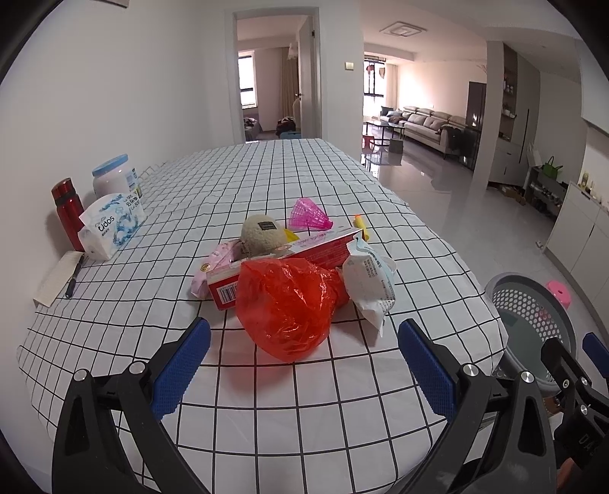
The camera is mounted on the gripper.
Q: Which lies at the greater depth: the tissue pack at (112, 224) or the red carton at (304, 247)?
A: The more distant is the tissue pack.
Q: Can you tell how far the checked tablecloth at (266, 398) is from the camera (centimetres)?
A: 19.0 cm, roughly.
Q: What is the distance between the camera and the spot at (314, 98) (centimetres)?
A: Estimated at 207.1 cm.
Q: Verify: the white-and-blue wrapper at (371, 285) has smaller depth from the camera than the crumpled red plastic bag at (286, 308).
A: no
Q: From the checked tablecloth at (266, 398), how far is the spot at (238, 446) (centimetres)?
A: The distance is about 5.7 cm.
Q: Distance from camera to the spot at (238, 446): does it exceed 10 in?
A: no
